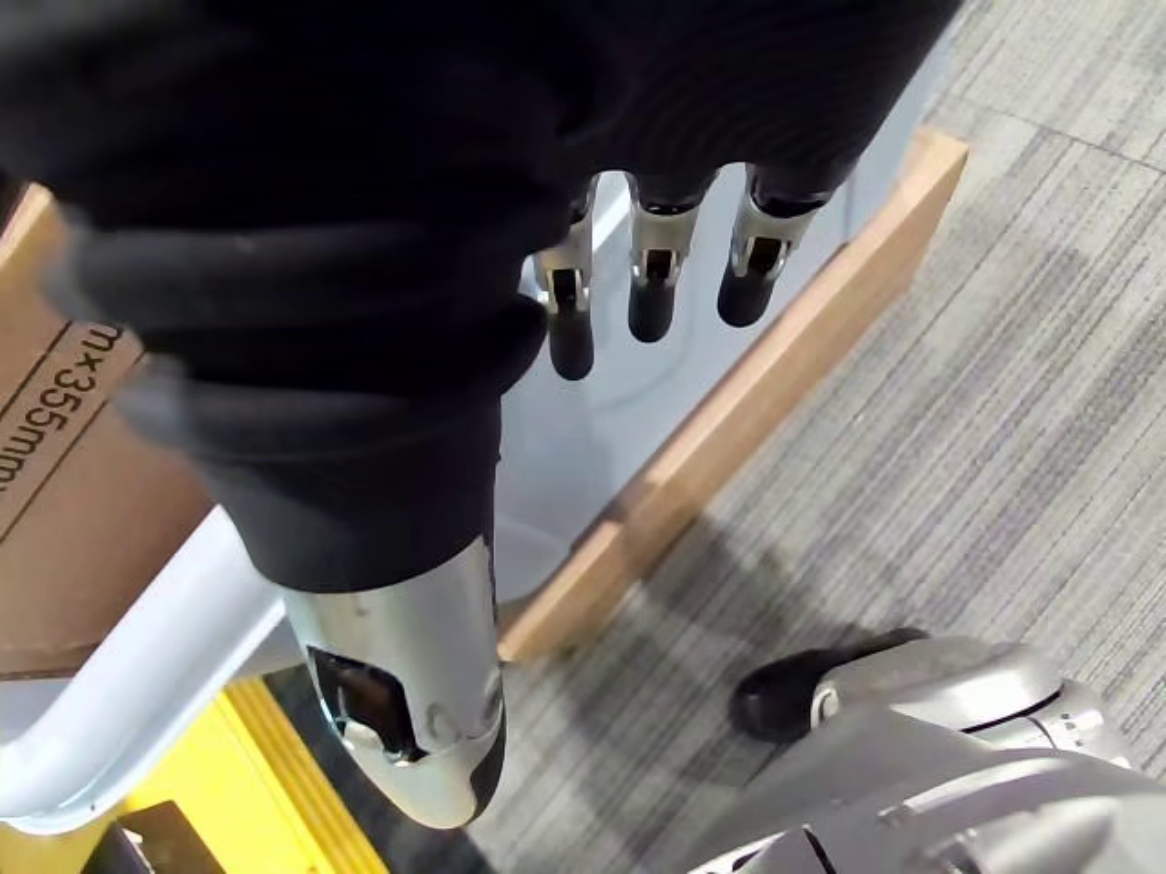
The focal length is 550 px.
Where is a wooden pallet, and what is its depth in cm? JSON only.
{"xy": [727, 437], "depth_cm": 48.9}
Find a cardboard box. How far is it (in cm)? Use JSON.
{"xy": [53, 492], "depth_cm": 12.7}
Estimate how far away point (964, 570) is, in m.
0.510
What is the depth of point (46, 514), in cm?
12.8
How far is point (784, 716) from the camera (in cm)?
52.2
